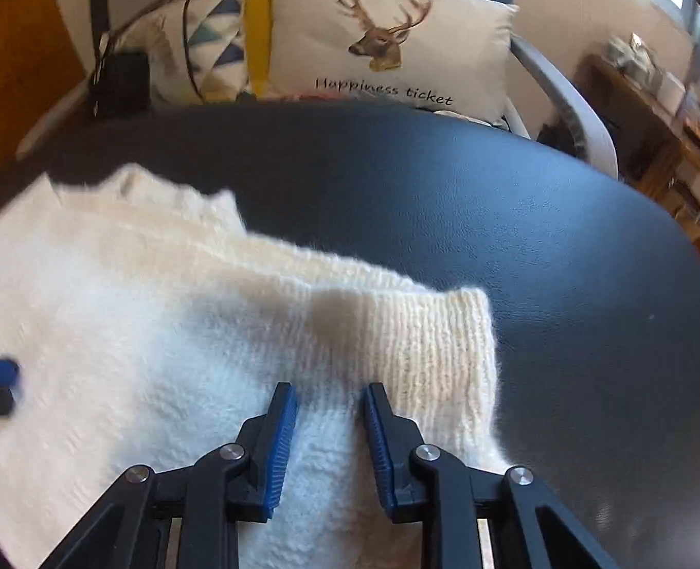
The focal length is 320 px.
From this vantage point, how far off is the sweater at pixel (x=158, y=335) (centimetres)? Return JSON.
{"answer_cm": 12.0}
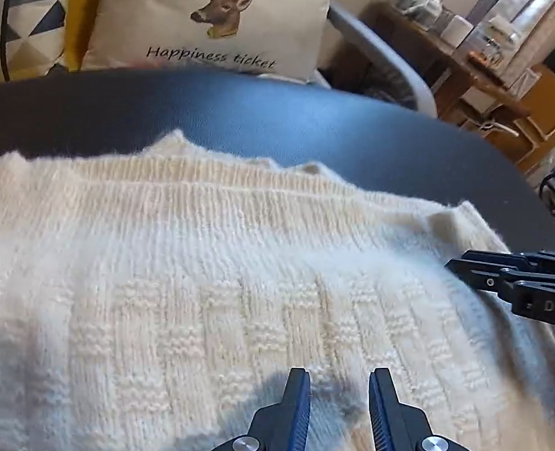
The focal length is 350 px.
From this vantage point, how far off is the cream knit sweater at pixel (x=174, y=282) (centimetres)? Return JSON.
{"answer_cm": 15.1}
